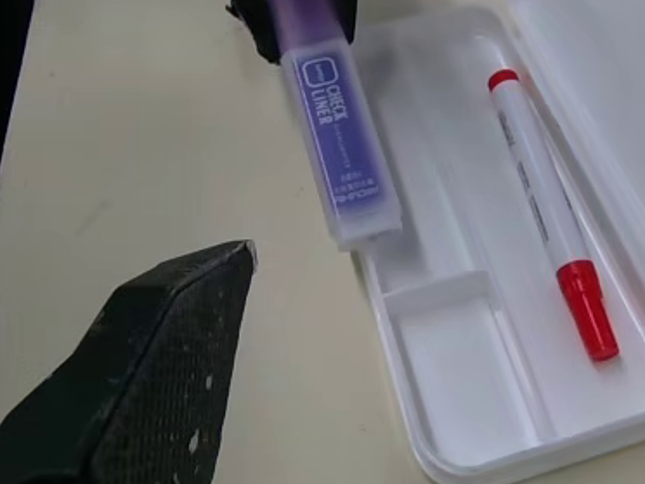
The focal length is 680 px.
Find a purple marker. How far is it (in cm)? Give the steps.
Pixel: (316, 58)
Edges: (300, 119), (365, 99)
Size in the image = sqrt((365 - 300)^2 + (119 - 99)^2) = 68 px
Real size: about 2.4 cm
Depth = focal length * real size / size in the image = 680 * 2.4 / 68 = 24.0 cm
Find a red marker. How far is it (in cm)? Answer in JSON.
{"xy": [555, 217], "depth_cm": 24.6}
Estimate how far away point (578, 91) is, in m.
0.271
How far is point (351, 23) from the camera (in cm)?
27.2
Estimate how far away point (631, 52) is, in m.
0.250
